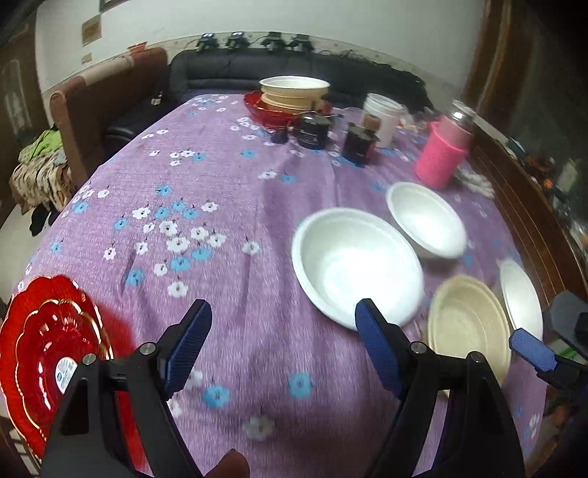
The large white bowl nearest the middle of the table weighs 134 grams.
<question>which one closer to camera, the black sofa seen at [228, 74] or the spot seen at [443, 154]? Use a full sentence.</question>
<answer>Between the spot seen at [443, 154] and the black sofa seen at [228, 74], the nearer to the camera turns out to be the spot seen at [443, 154].</answer>
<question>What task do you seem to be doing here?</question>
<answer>Handling or sorting bowls on a table.</answer>
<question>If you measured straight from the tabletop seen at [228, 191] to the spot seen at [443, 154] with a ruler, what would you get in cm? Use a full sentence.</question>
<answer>The segment joining the tabletop seen at [228, 191] and the spot seen at [443, 154] has a length of 37.9 centimeters.</answer>
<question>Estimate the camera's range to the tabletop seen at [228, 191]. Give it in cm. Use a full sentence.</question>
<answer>From where the picture was taken, the tabletop seen at [228, 191] is about 29.8 centimeters away.</answer>
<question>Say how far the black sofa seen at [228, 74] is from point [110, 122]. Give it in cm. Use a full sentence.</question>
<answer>A string stretched from the black sofa seen at [228, 74] to point [110, 122] would measure 79.0 centimeters.</answer>
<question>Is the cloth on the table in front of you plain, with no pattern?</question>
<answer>No, it has flowers on it.</answer>
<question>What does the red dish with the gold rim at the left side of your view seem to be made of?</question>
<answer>It seems to be made of shiny glass or plastic.</answer>
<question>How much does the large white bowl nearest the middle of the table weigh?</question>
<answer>134 grams.</answer>
